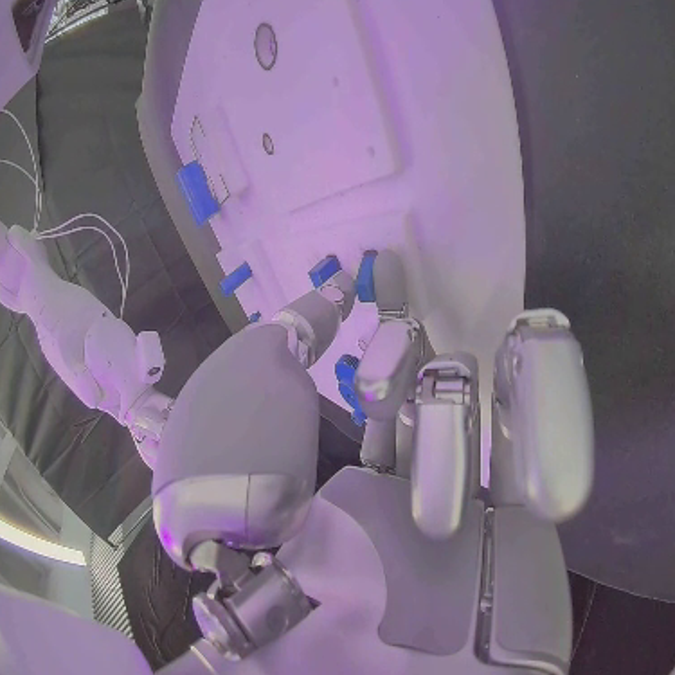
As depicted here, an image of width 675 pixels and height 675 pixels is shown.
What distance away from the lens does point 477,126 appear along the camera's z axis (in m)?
0.070

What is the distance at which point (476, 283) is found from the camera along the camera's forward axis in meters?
0.107

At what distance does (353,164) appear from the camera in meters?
0.110

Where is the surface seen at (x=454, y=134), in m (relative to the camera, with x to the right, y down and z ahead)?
(0.046, -0.065, 0.078)

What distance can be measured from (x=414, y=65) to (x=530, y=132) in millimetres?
49

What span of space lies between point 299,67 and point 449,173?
0.290ft

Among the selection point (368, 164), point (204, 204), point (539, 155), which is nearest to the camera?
point (539, 155)

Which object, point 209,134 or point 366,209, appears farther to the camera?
point 209,134

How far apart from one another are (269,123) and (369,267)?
0.102 metres

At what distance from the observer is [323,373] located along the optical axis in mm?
316

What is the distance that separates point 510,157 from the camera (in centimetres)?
6.8

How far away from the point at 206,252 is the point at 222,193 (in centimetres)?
32.0

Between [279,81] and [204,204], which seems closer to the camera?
[279,81]

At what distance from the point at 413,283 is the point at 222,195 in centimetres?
18.7

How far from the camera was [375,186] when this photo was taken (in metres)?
0.117

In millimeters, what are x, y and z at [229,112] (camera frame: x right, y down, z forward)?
(-91, -145, 157)

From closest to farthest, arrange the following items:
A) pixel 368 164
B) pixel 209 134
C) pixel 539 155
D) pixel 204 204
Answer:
pixel 539 155
pixel 368 164
pixel 209 134
pixel 204 204

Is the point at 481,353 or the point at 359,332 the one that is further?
the point at 359,332

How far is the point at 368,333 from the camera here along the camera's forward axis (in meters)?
0.190

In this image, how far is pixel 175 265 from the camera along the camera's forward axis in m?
1.010

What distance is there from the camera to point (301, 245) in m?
0.182

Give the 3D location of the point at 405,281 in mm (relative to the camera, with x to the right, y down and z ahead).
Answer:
(37, -24, 128)

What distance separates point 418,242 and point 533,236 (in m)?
0.056
